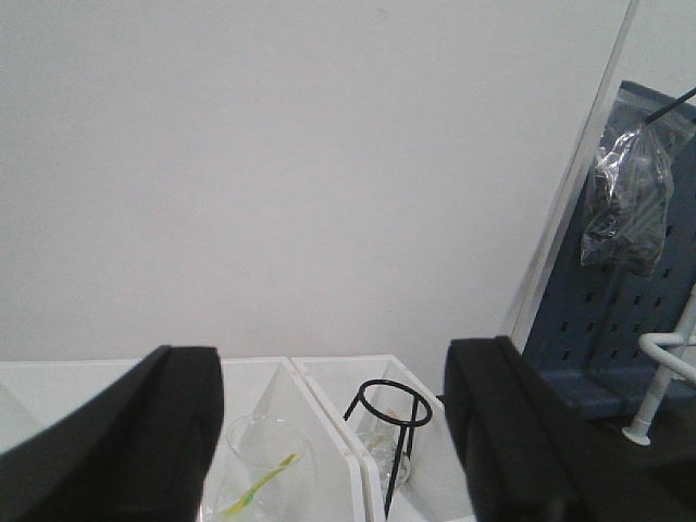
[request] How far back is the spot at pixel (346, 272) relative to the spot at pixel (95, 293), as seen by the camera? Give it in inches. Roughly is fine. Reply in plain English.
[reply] The difference in camera distance, the spot at pixel (346, 272) minus the spot at pixel (95, 293), is 5 inches.
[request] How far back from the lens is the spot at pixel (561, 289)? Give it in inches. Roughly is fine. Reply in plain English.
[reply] The depth of the spot at pixel (561, 289) is 34 inches.
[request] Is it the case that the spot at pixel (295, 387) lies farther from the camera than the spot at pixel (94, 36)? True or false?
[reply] true
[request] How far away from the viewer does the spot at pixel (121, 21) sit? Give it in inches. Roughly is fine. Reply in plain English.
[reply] In camera coordinates, the spot at pixel (121, 21) has a depth of 20 inches.
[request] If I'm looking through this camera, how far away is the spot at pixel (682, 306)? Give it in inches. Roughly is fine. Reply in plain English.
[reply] Seen from the camera, the spot at pixel (682, 306) lies at a depth of 41 inches.
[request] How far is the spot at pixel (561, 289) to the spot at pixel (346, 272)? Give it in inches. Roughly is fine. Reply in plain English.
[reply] The straight-line distance between the spot at pixel (561, 289) and the spot at pixel (346, 272) is 16 inches.
